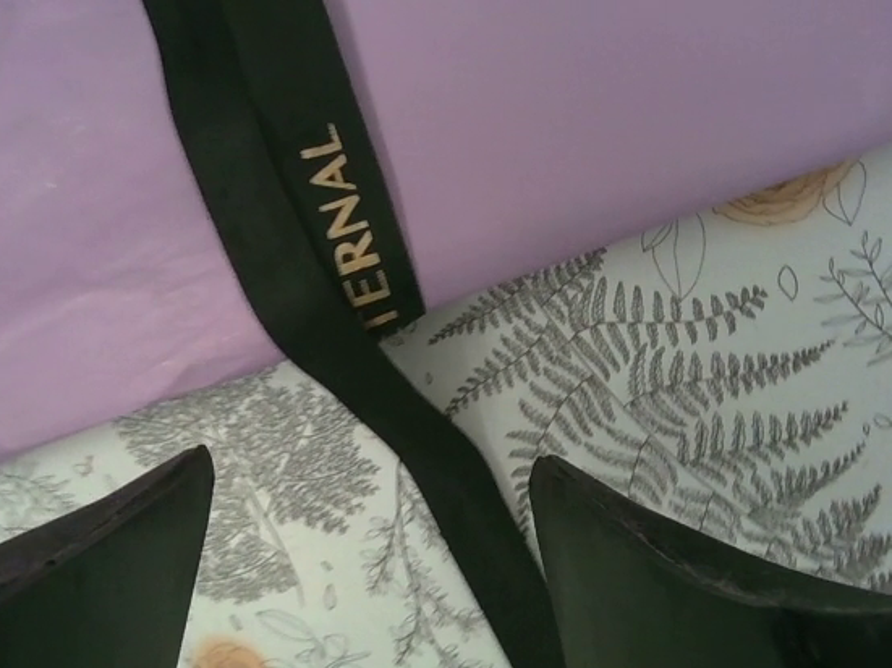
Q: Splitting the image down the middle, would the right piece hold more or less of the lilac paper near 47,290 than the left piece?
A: less
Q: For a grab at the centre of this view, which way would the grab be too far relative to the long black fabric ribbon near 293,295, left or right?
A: right
